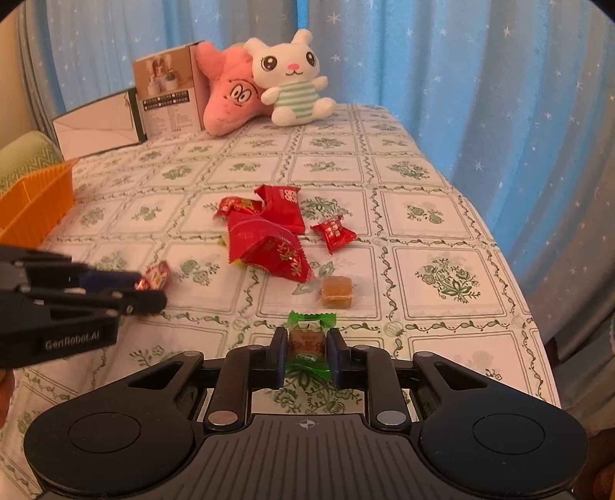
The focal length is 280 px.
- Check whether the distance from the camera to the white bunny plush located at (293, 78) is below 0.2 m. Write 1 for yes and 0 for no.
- 0
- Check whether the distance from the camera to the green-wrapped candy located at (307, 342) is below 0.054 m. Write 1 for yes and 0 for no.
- 0
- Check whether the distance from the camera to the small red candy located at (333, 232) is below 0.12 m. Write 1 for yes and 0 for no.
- 0
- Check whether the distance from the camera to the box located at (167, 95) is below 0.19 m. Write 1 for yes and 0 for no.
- 0
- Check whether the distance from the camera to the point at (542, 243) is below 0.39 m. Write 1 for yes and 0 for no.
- 0
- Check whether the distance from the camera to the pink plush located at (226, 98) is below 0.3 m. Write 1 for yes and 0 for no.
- 0
